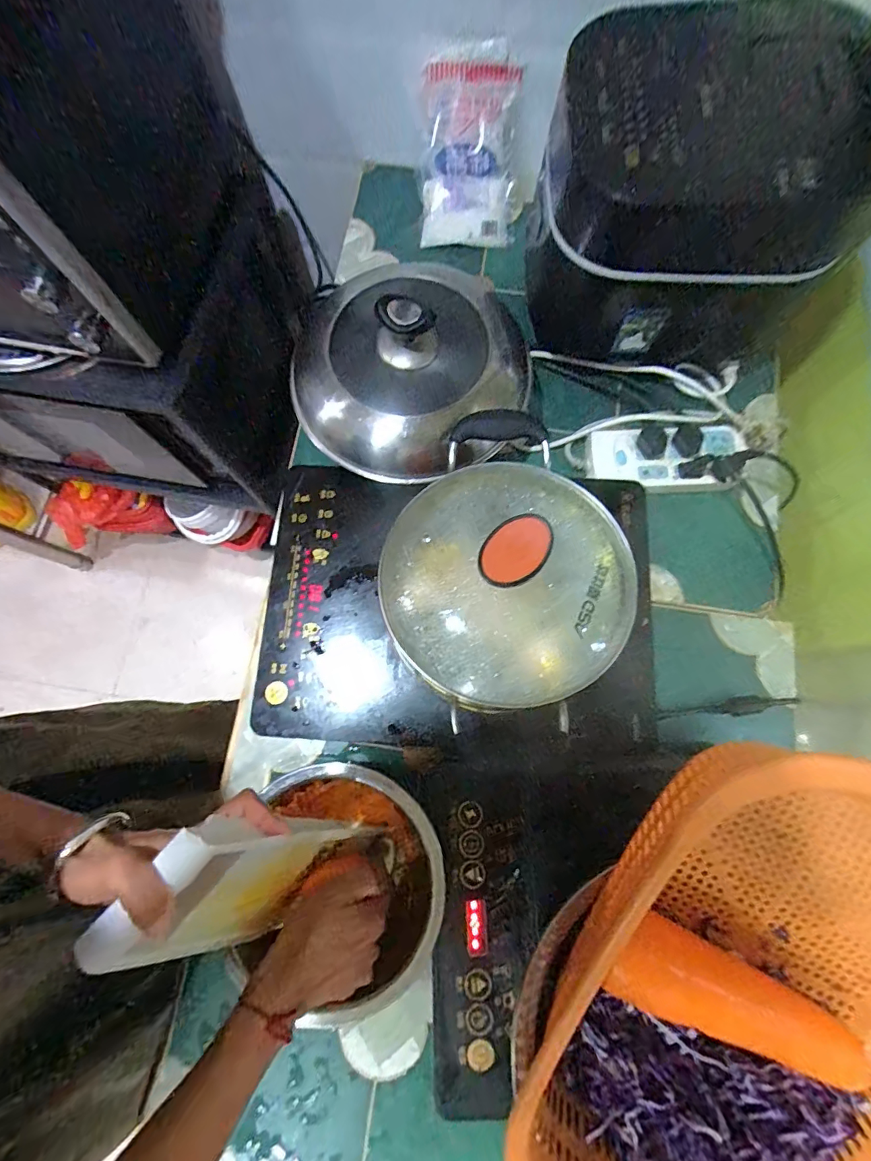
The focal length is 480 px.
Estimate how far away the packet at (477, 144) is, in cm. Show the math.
Opposite edges: (472, 43), (469, 247)
Physical span: about 25.4 cm
Span in pixels = sqrt((472 - 469)^2 + (247 - 43)^2) = 204 px
Distance = focal length * physical span / span in pixels = 480 * 25.4 / 204 = 59.8 cm
